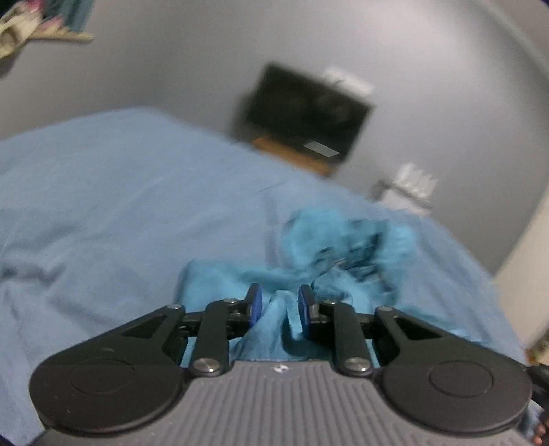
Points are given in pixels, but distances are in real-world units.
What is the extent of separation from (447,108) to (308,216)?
1793 mm

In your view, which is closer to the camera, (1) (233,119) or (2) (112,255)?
(2) (112,255)

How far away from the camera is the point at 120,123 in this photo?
0.661 meters

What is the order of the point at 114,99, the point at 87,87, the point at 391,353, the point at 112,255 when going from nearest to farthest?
the point at 391,353
the point at 112,255
the point at 87,87
the point at 114,99

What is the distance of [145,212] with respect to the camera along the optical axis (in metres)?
0.393

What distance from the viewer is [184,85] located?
1670mm

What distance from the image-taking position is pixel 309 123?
1583 millimetres

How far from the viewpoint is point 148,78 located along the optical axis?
1658 mm

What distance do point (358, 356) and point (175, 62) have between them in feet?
7.253

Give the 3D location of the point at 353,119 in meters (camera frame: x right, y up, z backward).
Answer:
(0.507, 0.728, -1.529)

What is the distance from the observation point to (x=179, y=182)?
0.521m

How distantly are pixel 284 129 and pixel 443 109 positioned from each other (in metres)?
1.251

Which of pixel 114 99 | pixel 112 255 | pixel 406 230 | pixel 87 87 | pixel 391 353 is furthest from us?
pixel 114 99

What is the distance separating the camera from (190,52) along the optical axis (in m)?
1.550

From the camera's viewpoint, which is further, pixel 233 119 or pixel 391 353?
pixel 233 119

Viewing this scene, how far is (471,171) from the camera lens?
5.298 feet

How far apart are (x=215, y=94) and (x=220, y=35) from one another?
50.4 centimetres

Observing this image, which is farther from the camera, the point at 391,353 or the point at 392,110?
the point at 392,110

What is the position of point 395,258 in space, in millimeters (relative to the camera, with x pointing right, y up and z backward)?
(247, -62, -491)

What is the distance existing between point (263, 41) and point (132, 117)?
1.276 meters

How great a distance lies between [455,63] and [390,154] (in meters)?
1.014

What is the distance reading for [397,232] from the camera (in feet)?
1.720

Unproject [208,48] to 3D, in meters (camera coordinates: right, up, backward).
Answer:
(-0.526, 1.379, -1.531)
